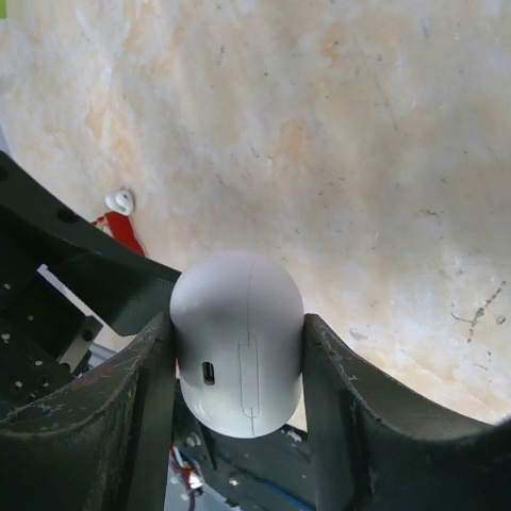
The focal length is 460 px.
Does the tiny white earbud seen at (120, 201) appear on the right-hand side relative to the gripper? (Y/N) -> N
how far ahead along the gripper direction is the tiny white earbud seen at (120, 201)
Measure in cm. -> 19.5 cm
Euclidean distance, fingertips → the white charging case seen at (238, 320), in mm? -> 25 mm
